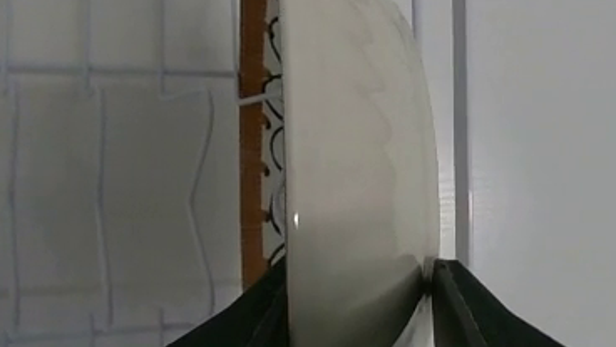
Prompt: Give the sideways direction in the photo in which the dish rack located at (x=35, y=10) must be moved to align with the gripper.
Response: right

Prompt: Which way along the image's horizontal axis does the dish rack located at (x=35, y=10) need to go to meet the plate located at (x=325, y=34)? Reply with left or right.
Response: right

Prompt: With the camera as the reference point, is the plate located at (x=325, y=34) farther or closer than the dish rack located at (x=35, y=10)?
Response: closer

